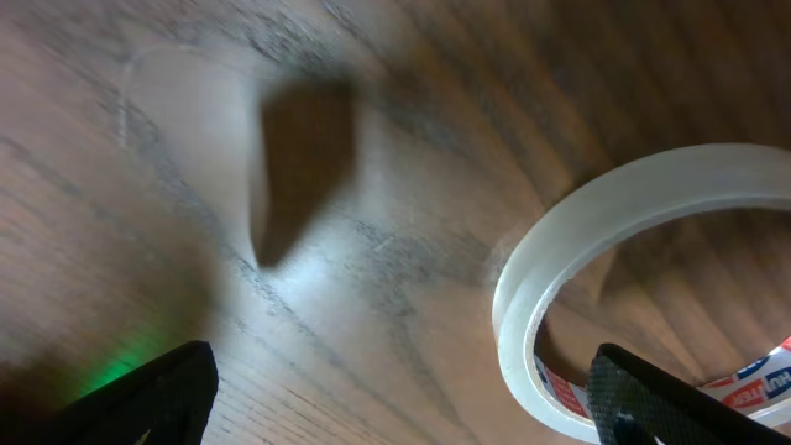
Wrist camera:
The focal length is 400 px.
Ignoring sideways offset, the tape roll is ahead of the fingertips along the approach axis by 0.8 centimeters.
The side offset from the fingertips to the tape roll works out to 6.0 centimeters right.
On the wrist cam picture, the tape roll is away from where the fingers aim, vertically, by 4.3 centimeters up.
